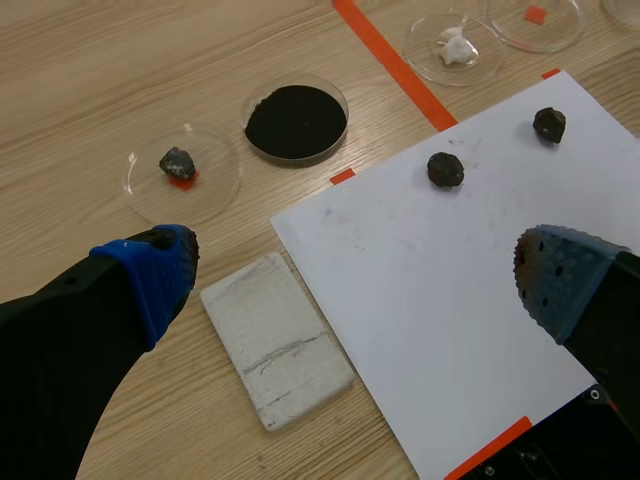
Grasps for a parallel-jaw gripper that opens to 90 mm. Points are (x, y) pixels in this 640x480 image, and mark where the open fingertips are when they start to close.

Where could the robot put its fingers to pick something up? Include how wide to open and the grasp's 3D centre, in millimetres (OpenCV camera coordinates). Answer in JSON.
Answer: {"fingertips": [[532, 152], [560, 108]], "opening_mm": 56, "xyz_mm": [183, -96, 319]}

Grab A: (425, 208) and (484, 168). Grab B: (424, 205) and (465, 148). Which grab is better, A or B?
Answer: B

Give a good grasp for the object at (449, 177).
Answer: [[426, 156], [461, 193]]

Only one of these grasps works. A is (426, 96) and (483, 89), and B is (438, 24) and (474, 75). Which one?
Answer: B

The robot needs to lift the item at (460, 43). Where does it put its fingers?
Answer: [[423, 24], [483, 77]]

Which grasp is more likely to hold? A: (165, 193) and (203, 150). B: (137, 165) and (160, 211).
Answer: A

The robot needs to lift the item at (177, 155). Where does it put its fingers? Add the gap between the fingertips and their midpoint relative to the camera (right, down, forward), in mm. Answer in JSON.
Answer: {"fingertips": [[154, 184], [205, 157]], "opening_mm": 45, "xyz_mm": [-112, -60, 308]}

